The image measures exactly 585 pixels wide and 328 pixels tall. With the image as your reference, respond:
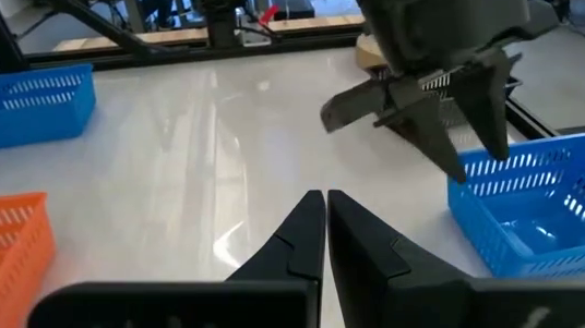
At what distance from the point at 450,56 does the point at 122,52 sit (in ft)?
2.100

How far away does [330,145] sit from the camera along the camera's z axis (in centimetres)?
42.3

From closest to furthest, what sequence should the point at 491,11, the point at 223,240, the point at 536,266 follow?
the point at 491,11
the point at 536,266
the point at 223,240

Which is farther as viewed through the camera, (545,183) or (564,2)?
(564,2)

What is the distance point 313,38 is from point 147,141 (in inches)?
14.55

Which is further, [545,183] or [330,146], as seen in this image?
[330,146]

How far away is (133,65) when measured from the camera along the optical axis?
2.128ft

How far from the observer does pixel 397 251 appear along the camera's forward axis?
0.067 meters

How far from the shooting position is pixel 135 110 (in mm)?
522

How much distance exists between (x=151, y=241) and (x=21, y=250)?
9.5 cm

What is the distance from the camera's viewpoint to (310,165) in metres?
0.398

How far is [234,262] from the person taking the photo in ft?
0.999

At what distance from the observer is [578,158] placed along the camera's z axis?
0.323 meters

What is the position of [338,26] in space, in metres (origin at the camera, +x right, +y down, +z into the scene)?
(0.094, -0.279, 0.711)

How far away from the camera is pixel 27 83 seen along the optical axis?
52.7cm

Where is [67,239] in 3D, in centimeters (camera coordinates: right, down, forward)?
(-21.1, 7.0, 33.6)

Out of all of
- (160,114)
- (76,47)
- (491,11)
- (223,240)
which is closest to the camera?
(491,11)

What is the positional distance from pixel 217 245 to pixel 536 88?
2.452 m

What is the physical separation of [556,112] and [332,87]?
1937 millimetres

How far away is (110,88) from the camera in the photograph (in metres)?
0.583

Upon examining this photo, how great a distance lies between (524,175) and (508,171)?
0.020 m

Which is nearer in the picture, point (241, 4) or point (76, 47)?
point (241, 4)

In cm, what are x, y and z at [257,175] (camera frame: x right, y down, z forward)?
(-3.8, 1.3, 38.9)
